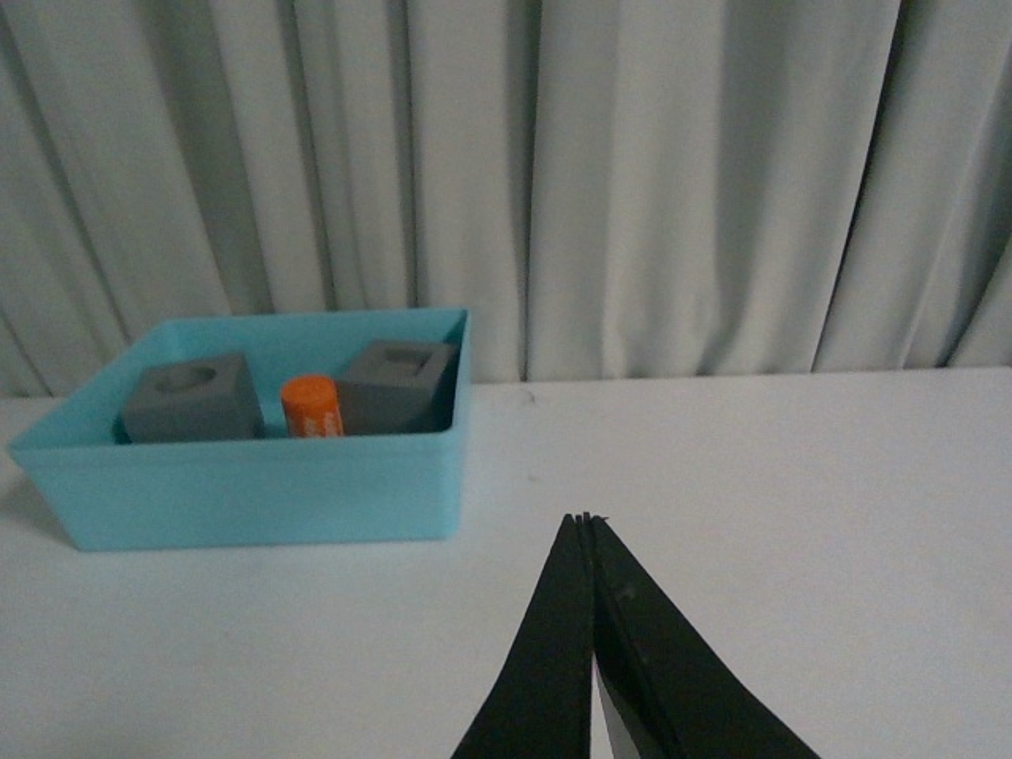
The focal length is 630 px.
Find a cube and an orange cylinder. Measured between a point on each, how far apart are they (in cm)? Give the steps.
Cube: pixel (201, 399), depth ≈ 52.2 cm
Orange cylinder: pixel (310, 404), depth ≈ 51.5 cm
Offset across the image ≈ 9.4 cm
Depth offset = 52.2 - 51.5 = 0.7 cm
Straight-line distance = sqrt(offset across the image^2 + depth offset^2) = sqrt(9.4^2 + 0.7^2) = 9.4 cm
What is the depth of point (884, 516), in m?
0.50
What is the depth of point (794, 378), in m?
0.70
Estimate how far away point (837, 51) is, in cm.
51.2
